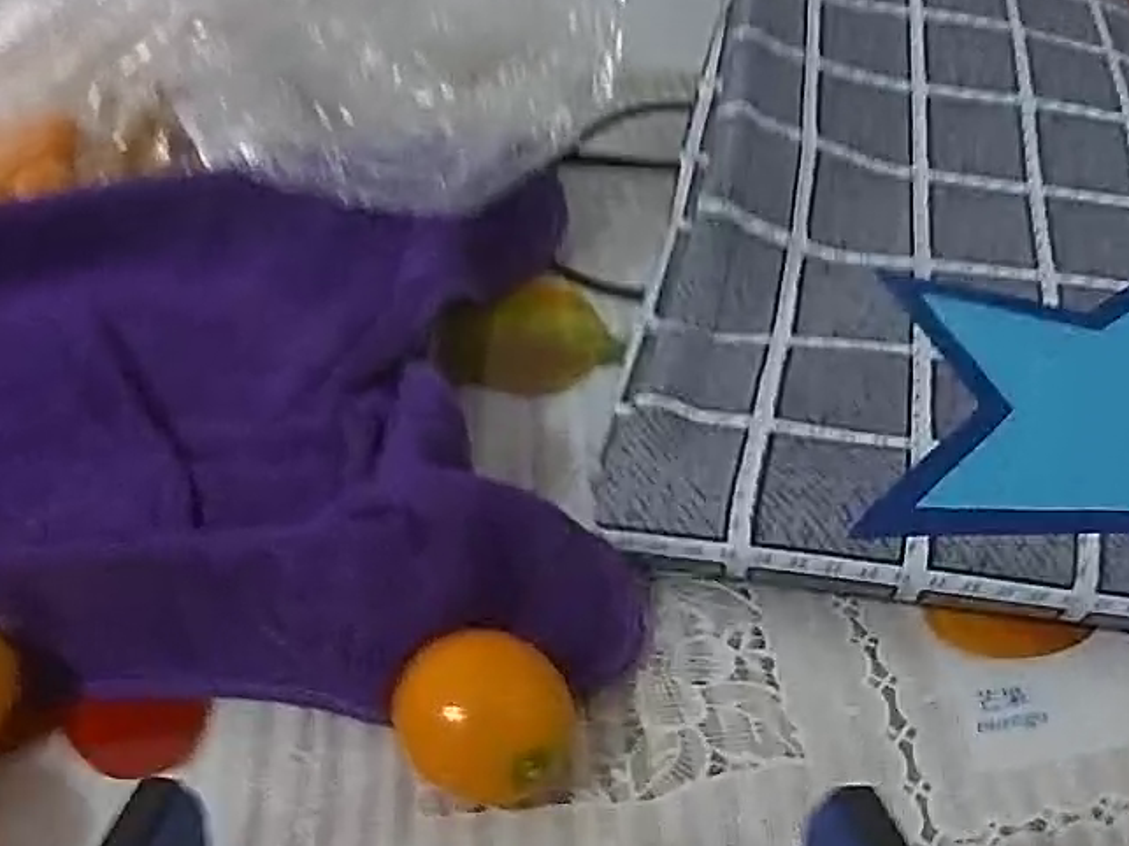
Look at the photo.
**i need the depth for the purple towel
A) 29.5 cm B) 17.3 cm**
A

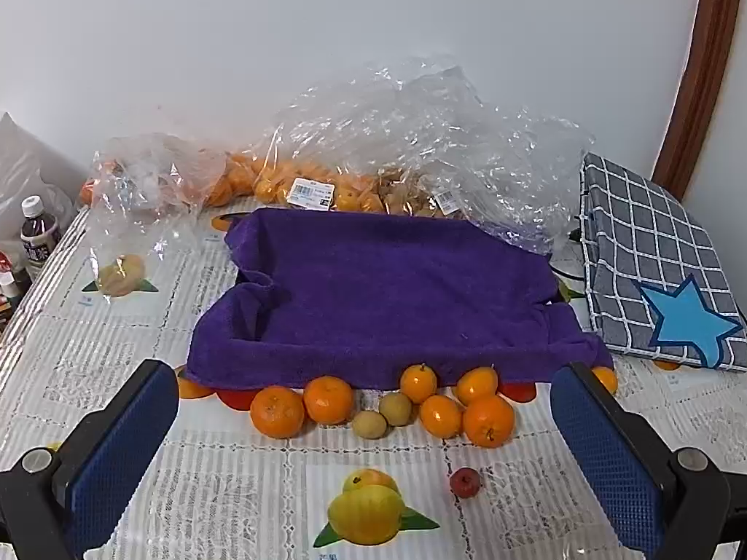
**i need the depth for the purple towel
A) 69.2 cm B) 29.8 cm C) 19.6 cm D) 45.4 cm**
D

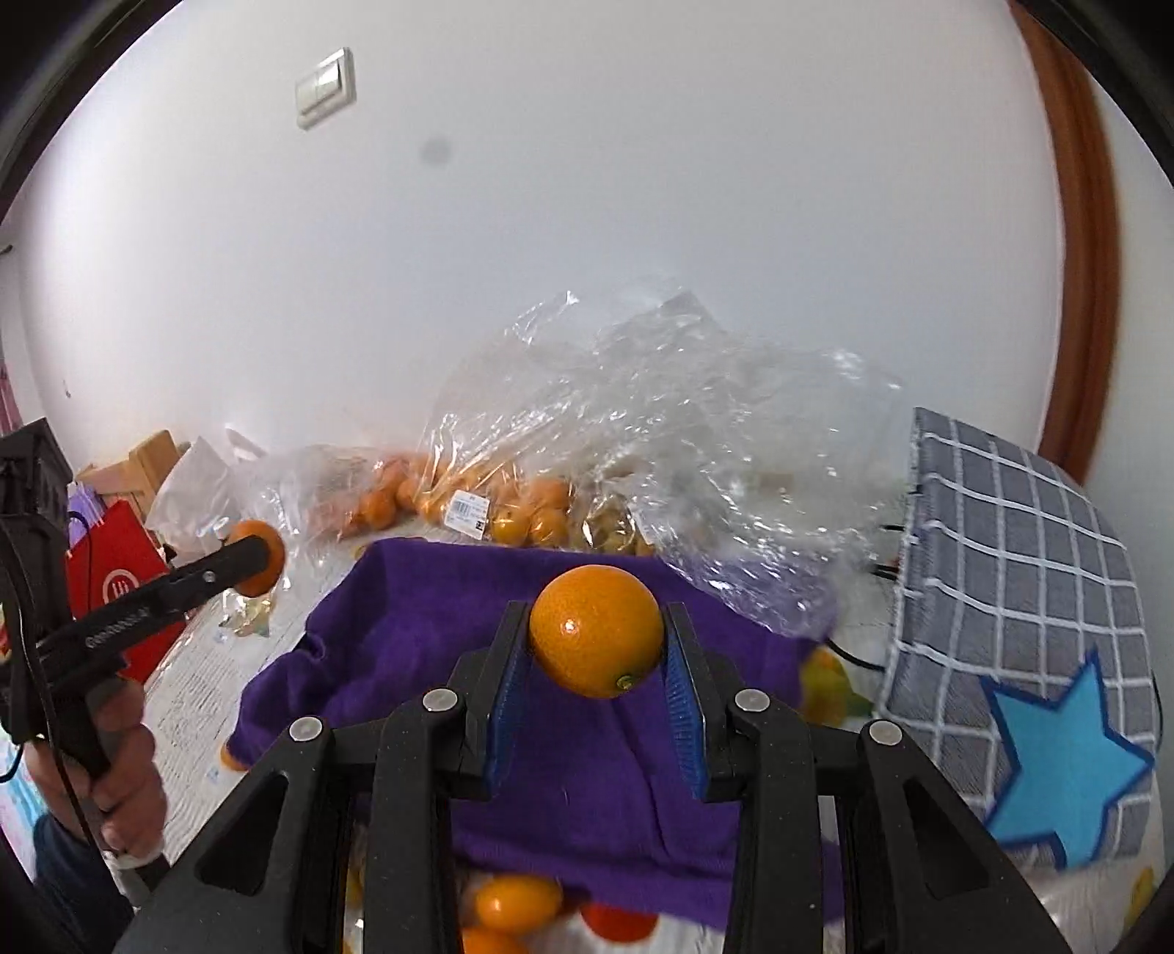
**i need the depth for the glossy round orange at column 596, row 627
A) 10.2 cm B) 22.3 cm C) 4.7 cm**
A

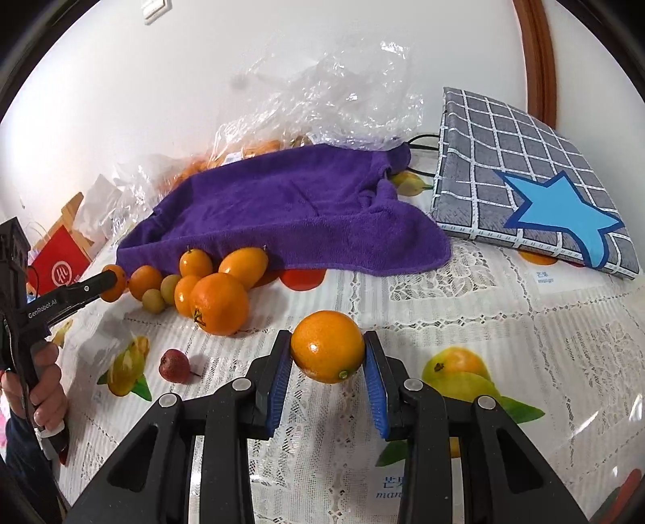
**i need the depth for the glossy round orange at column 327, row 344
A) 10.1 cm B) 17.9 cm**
A

